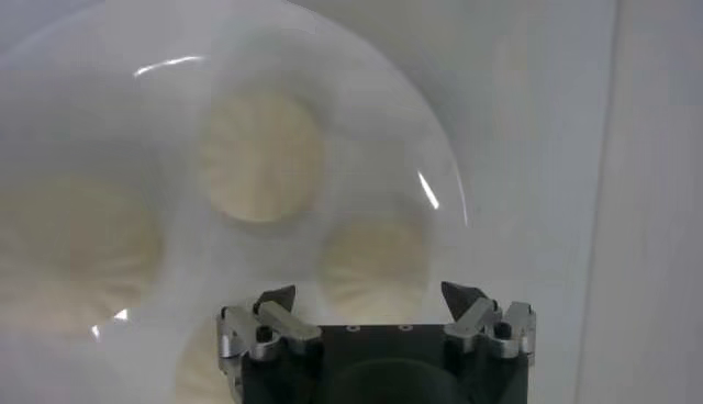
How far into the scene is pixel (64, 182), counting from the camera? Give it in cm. Approximately 18.9cm.
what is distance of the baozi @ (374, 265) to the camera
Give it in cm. Approximately 26.3cm.
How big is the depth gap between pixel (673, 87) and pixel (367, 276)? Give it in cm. Approximately 12.5cm.
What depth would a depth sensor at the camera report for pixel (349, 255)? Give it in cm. Approximately 25.7cm.
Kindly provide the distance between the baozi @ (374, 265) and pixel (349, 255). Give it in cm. Approximately 2.0cm.
